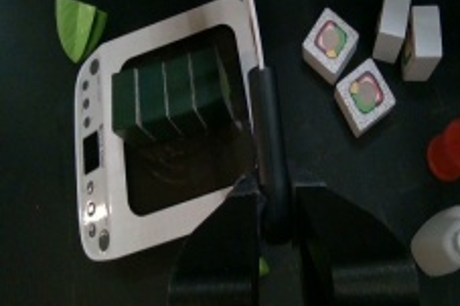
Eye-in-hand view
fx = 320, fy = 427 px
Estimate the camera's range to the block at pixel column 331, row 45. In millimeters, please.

approx. 274 mm

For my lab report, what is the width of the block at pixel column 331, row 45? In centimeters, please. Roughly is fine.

approx. 4 cm

